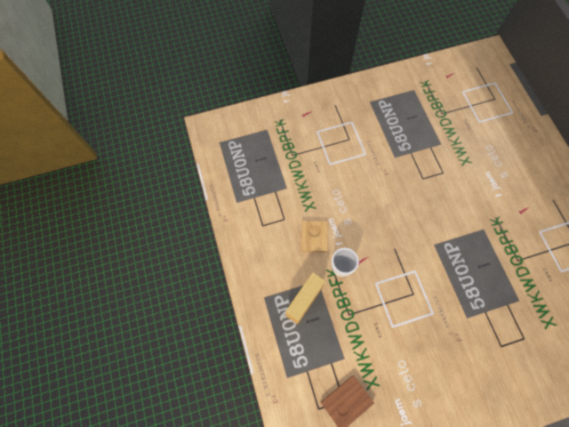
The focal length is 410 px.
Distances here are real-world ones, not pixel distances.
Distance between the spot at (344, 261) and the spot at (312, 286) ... 11.4 centimeters
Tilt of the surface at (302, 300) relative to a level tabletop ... 0 deg
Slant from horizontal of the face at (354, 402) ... 0 deg
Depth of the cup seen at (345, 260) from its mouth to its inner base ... 6.2 centimeters
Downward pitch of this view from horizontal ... 70 deg
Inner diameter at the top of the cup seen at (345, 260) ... 4.6 centimeters
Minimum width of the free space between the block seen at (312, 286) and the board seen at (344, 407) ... 14.0 centimeters
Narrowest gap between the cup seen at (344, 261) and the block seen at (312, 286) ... 3.0 centimeters
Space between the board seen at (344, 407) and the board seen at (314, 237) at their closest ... 24.9 centimeters
